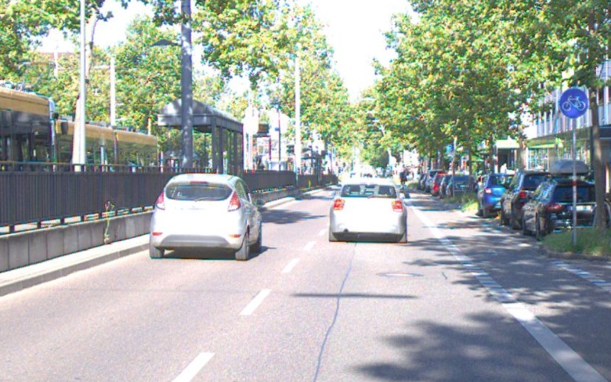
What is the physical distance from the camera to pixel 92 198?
2302 cm

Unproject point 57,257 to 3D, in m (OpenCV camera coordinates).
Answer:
(-3.70, 0.96, 19.33)

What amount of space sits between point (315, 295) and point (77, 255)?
5.61 m

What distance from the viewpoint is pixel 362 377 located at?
377 inches

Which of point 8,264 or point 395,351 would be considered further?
point 8,264

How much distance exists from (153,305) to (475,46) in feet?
95.4

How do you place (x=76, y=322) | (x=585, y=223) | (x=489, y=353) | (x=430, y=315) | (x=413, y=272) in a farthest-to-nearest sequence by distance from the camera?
(x=585, y=223), (x=413, y=272), (x=430, y=315), (x=76, y=322), (x=489, y=353)

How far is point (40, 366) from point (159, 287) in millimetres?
6386

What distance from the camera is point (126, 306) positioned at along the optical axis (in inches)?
561

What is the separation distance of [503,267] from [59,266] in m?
7.05

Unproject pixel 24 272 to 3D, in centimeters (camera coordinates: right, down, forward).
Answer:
(-365, 102, 1686)

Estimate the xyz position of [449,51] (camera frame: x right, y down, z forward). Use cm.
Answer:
(484, -449, 4238)

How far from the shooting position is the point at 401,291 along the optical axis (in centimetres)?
1638

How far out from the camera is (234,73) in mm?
60385

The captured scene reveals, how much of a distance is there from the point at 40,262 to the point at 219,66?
40991mm

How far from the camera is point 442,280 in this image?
1803 centimetres

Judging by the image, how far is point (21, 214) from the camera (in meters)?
18.5

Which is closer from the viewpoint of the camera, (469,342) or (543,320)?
(469,342)

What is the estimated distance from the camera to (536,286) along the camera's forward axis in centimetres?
1744

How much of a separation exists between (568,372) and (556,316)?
390 centimetres

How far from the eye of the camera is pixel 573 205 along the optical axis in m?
29.4

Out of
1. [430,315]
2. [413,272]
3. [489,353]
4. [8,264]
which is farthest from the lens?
[413,272]

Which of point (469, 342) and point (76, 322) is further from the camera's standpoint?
point (76, 322)
